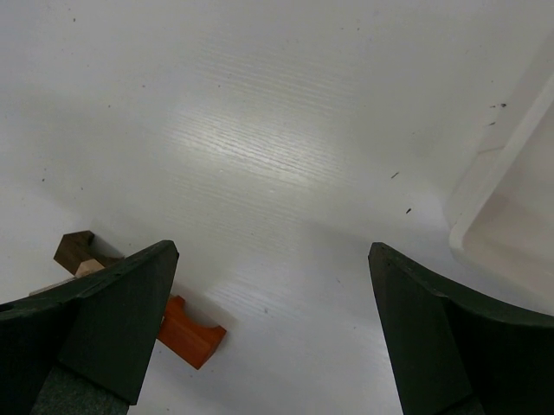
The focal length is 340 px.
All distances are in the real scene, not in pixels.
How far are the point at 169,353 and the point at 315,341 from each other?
0.150 m

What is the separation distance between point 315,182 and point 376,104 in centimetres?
7.8

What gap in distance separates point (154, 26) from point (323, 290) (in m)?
0.284

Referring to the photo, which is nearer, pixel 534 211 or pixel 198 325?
pixel 534 211

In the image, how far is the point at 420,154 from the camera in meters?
0.259

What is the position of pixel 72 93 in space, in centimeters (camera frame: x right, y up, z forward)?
(-21.6, 11.3, 34.2)

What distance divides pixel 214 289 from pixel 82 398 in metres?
0.234

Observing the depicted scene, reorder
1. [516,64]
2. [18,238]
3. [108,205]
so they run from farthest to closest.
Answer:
[18,238] > [108,205] > [516,64]

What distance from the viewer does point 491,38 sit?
24.0 cm

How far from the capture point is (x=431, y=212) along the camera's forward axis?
0.260 meters

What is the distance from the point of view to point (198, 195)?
31.2 centimetres

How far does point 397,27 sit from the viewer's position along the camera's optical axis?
25.6 cm

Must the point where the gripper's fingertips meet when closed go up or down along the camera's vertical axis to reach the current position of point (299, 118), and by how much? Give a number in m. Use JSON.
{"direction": "up", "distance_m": 0.091}

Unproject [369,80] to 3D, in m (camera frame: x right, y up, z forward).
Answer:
(0.066, 0.097, 0.265)

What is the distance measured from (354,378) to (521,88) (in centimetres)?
25.8

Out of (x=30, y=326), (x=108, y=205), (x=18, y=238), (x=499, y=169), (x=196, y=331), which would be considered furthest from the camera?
(x=18, y=238)

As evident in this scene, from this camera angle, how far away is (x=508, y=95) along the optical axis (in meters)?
0.240

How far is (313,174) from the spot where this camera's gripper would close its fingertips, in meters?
0.143

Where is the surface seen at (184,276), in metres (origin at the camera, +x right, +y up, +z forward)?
(-0.095, -0.068, 0.323)

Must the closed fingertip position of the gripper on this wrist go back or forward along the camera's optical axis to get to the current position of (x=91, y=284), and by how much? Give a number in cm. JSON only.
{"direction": "back", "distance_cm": 5.6}

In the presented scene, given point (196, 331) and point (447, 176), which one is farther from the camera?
point (196, 331)

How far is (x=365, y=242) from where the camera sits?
0.275 m

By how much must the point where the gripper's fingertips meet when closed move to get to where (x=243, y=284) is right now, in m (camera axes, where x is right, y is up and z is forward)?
(-0.031, -0.052, 0.157)

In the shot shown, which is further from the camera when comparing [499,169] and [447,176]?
[447,176]

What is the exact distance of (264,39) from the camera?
28.4 cm

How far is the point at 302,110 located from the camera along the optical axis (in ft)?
0.920
